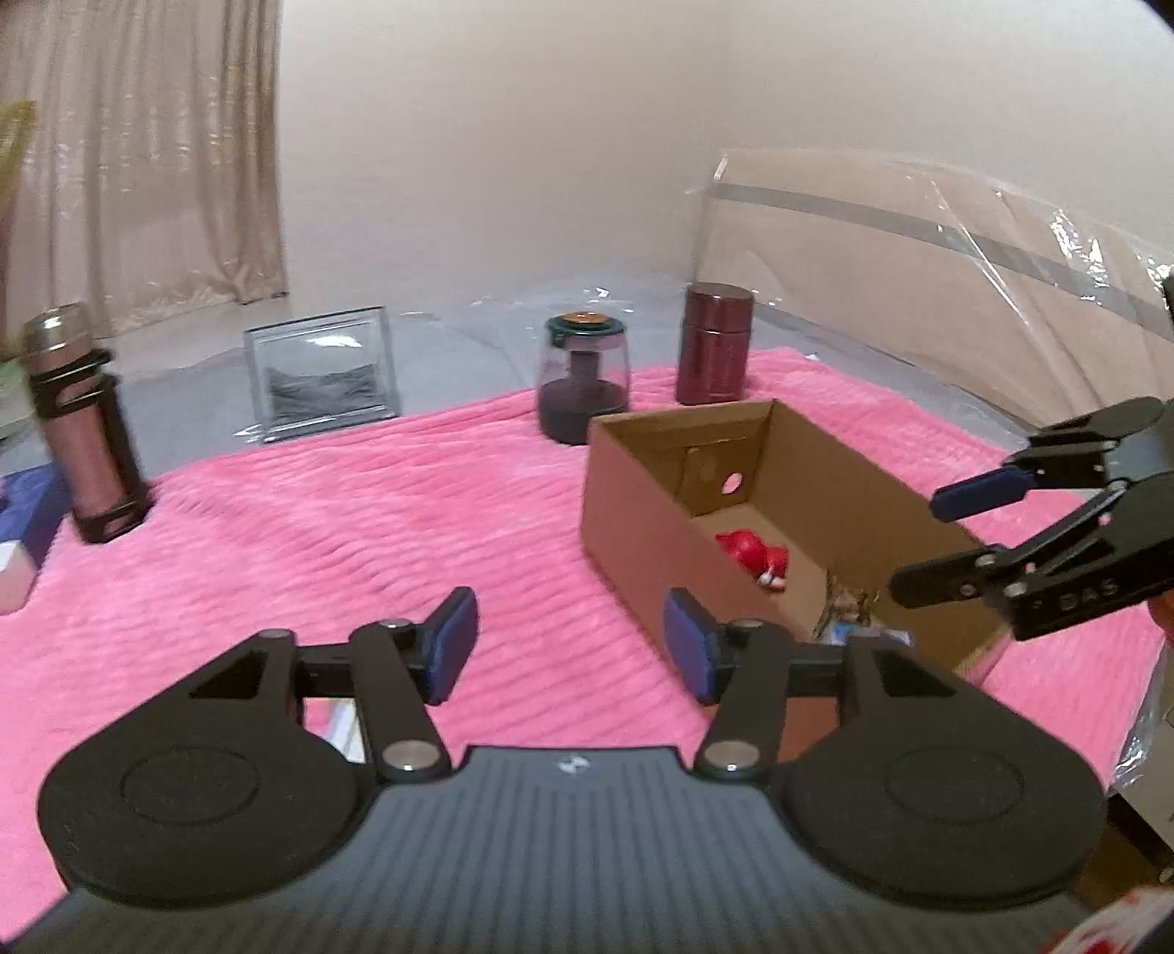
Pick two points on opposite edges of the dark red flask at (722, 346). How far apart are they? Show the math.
Physical size ≈ 10.9 cm
Edge pixels: (680, 342), (749, 349)
Apparent size = sqrt((749 - 680)^2 + (349 - 342)^2) = 69 px
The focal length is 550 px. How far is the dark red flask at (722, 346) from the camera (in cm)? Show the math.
Depth = focal length * physical size / apparent size = 550 * 10.9 / 69 = 86.9 cm
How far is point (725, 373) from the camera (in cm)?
81.5
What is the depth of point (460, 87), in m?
1.107
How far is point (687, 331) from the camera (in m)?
0.815
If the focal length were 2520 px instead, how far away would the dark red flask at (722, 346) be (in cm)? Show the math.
Depth = focal length * physical size / apparent size = 2520 * 10.9 / 69 = 398.1 cm
